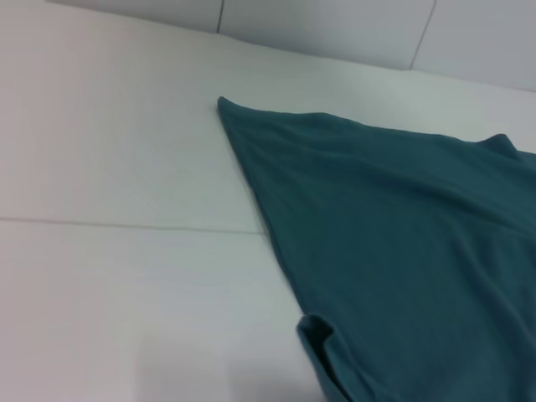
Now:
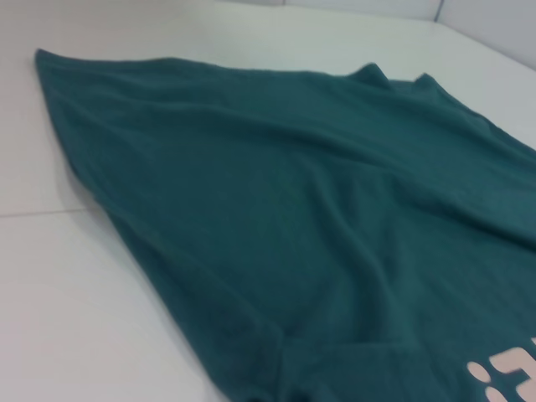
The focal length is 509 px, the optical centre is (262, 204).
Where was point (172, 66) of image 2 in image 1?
[325, 121]
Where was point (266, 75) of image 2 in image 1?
[403, 135]
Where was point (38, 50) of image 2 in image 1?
[221, 98]
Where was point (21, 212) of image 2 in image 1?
[228, 230]
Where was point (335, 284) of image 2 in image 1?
[484, 329]
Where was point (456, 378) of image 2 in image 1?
out of view
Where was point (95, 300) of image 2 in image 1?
[292, 307]
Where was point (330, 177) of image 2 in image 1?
[470, 234]
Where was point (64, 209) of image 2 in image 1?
[258, 232]
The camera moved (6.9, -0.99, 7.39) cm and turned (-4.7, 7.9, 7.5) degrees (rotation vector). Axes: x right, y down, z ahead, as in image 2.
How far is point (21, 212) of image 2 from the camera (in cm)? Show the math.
In image 1: (228, 230)
Lens distortion: small
Without the rotation = (228, 230) rotated by (4.7, -7.9, -7.5) degrees = (158, 197)
Shift in x = 158 - 21 = 137 px
Pixels from centre = 158 - 262 = -104 px
Depth = (focal length · move right - pixels from centre · move ahead) / shift = (509 · 6.9 - (-104) · 7.39) / 137 = (3512.1 - (-768.56)) / 137 = 4280.66 / 137 = 31.2 cm
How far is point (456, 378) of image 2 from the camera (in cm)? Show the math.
In image 1: out of view, so can't triangulate
Estimated depth ≈ 27.6 cm
